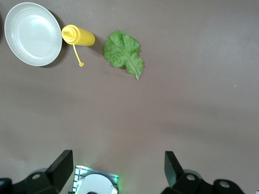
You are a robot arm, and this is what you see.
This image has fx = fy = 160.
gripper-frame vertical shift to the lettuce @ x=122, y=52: up 16.8 cm
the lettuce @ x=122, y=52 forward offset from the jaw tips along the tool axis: 38.1 cm
